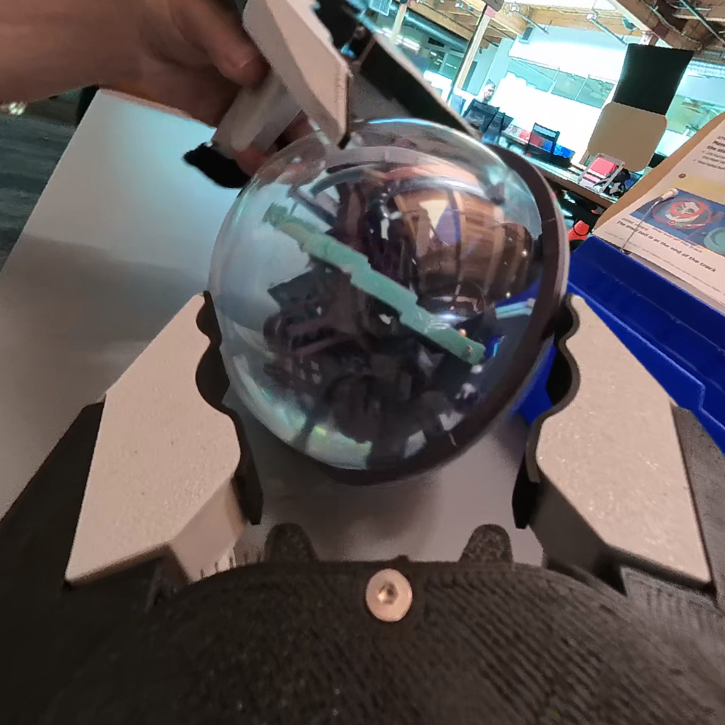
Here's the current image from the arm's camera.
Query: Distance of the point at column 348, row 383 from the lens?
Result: 13.4 centimeters
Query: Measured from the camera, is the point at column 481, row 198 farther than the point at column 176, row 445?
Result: yes
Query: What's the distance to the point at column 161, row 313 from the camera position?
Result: 25.1 centimeters
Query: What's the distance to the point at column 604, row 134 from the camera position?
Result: 170.7 centimeters
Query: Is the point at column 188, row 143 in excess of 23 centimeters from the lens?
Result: yes
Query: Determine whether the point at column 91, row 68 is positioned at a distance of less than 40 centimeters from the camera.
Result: yes
